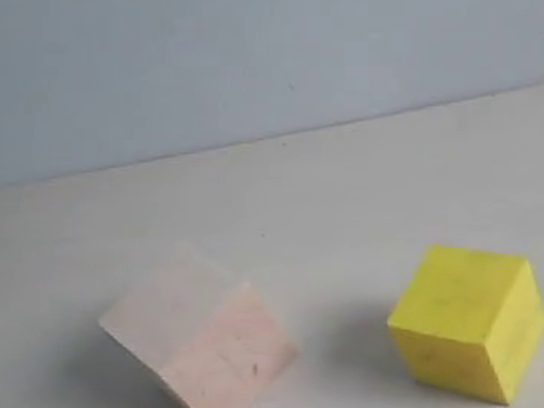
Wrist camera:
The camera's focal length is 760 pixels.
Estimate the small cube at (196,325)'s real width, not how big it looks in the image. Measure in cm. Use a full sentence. The true width of the small cube at (196,325) is 10.5 cm.
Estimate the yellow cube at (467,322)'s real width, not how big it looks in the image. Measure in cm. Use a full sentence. The true width of the yellow cube at (467,322) is 8.7 cm.
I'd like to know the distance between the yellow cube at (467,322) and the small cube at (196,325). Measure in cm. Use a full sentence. A string stretched from the yellow cube at (467,322) to the small cube at (196,325) would measure 16.2 cm.
